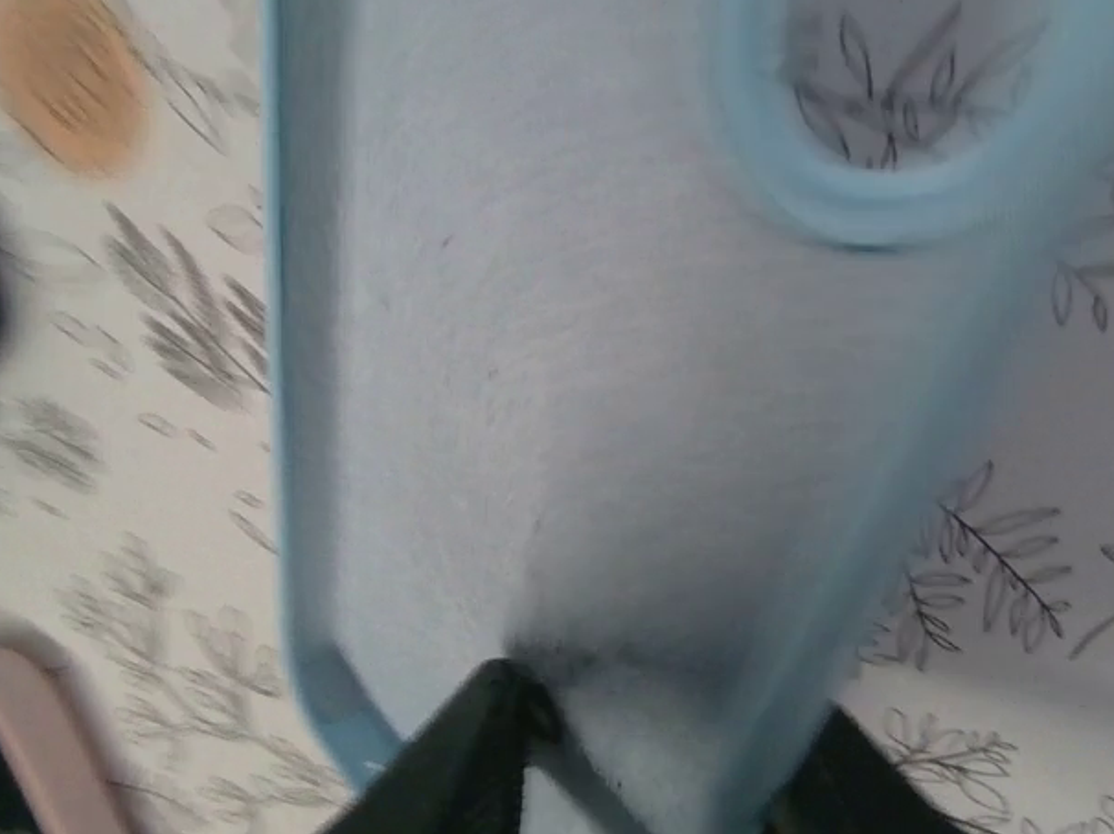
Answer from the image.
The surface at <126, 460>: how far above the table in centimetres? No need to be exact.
0 centimetres
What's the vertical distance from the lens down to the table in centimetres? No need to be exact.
9 centimetres
